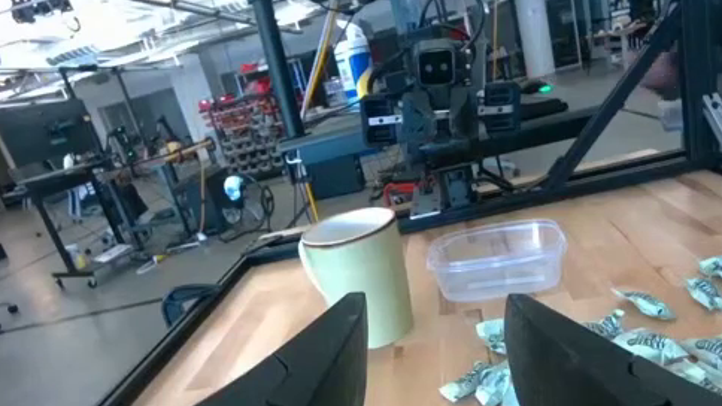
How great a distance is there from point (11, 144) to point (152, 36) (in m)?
1.423

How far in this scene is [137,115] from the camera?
13.266 feet

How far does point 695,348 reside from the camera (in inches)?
10.53

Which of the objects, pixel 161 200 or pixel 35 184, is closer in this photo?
pixel 35 184

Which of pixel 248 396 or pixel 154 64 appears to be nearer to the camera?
pixel 248 396

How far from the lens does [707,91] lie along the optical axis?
60.3cm

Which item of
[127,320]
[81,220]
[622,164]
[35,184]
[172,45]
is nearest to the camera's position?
[622,164]

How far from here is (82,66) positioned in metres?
4.098

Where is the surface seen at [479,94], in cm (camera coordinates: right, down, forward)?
(14.2, -12.8, 57.5)

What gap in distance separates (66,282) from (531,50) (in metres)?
3.548

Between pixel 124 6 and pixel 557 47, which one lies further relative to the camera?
pixel 124 6

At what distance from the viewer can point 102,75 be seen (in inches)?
161.82

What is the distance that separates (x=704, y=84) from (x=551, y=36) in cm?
307.7

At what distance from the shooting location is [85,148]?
366.6cm

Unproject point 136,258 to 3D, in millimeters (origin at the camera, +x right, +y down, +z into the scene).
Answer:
(-1552, 394, 3438)

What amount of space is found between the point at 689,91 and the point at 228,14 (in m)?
4.189

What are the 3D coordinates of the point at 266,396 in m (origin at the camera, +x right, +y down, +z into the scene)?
(-0.012, 0.025, 0.062)

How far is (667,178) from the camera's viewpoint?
1.878 feet

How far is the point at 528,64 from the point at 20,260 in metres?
4.199

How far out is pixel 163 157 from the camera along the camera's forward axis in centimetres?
361.8

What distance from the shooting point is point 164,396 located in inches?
15.31

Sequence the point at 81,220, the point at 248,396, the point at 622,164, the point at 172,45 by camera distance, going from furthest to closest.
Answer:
the point at 172,45, the point at 81,220, the point at 622,164, the point at 248,396

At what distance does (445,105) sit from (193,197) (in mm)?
3301
